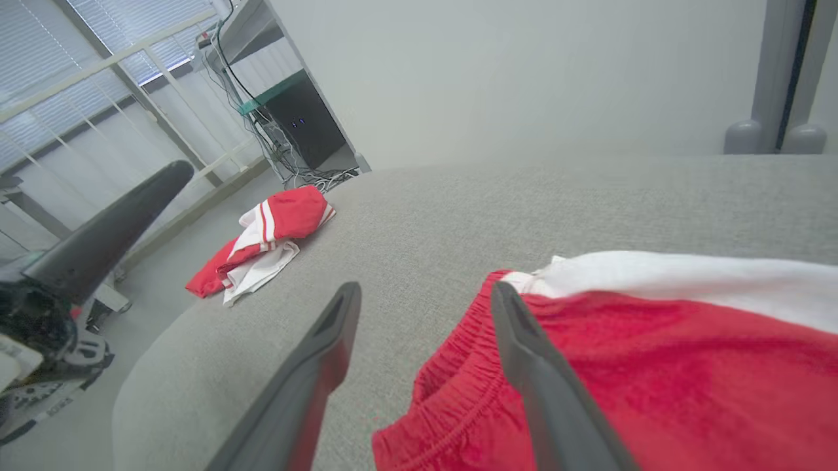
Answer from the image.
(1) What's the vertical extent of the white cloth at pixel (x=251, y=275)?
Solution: 1.9 cm
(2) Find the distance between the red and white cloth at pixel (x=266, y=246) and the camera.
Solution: 36.6 cm
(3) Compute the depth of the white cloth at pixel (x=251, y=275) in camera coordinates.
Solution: 36.9 cm
